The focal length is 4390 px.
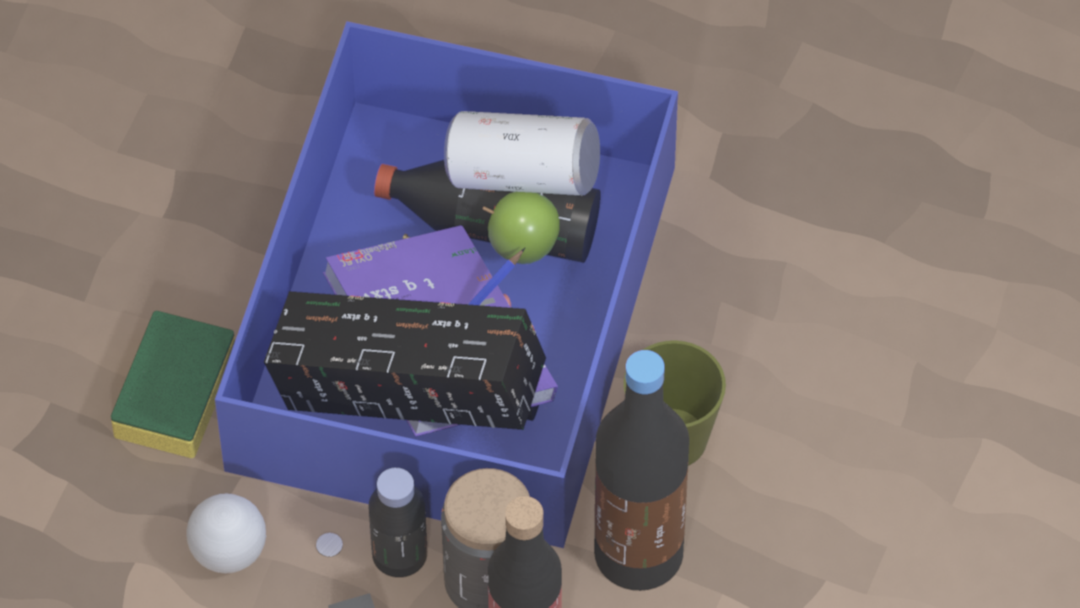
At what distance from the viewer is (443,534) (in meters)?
3.607

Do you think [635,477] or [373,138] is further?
[373,138]

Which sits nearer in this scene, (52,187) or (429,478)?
(429,478)

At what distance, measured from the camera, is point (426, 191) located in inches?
151.04

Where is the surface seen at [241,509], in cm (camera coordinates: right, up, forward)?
(-24.9, -17.2, 366.3)

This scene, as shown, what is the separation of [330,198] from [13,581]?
463 millimetres

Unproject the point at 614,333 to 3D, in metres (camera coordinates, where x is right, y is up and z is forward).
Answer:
(0.064, -0.025, 3.742)

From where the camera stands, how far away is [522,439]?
3767 millimetres

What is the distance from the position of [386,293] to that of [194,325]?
0.571 feet

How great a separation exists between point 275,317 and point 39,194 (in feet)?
0.860

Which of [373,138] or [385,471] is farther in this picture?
[373,138]

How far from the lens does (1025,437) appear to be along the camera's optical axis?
377.0 centimetres

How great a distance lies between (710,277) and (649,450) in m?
0.374

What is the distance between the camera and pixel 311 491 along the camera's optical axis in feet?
12.282

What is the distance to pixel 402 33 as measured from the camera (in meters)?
3.852

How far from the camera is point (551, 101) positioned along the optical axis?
387.3cm

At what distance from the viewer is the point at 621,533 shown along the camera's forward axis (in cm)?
361.5
